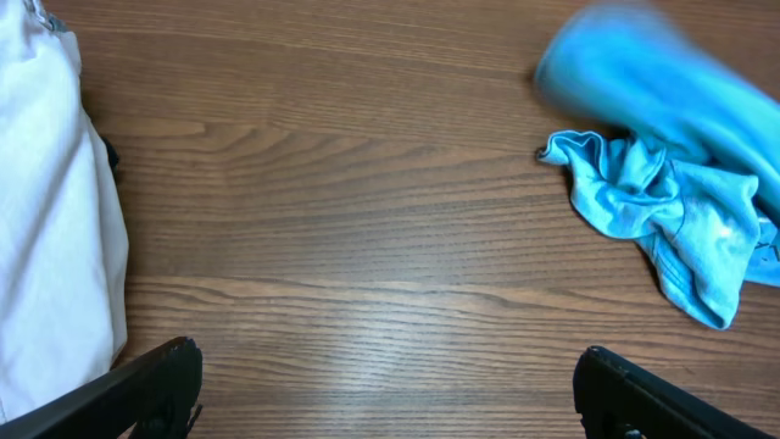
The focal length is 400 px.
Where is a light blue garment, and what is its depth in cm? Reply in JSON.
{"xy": [667, 182], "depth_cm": 32.9}
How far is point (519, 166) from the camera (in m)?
0.34
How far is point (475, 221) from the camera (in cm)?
31.7
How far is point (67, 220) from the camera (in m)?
0.19
